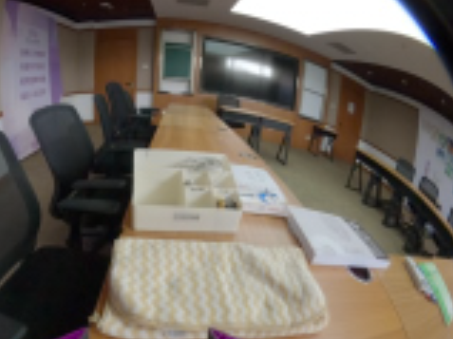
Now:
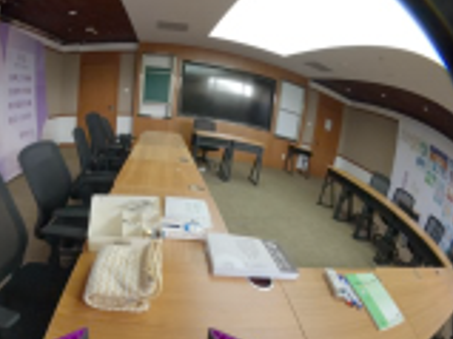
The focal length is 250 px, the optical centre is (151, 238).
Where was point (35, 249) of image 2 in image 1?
[50, 230]
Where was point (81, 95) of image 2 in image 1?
[97, 72]
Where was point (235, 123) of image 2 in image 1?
[258, 102]
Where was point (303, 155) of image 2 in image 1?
[328, 137]
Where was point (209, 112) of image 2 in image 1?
[232, 90]
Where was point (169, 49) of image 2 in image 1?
[189, 26]
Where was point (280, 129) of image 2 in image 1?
[304, 109]
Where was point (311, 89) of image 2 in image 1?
[334, 71]
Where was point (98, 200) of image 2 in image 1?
[142, 156]
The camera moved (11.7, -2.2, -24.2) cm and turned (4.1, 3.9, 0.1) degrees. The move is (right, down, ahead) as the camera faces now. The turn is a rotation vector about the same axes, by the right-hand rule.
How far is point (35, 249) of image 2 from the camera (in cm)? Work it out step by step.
Same point in image 1: (50, 230)
Lens distortion: too large to triangulate
Estimated depth: about 198.9 cm
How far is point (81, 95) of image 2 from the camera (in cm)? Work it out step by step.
Same point in image 1: (97, 72)
Lens distortion: too large to triangulate
Estimated depth: about 489.4 cm
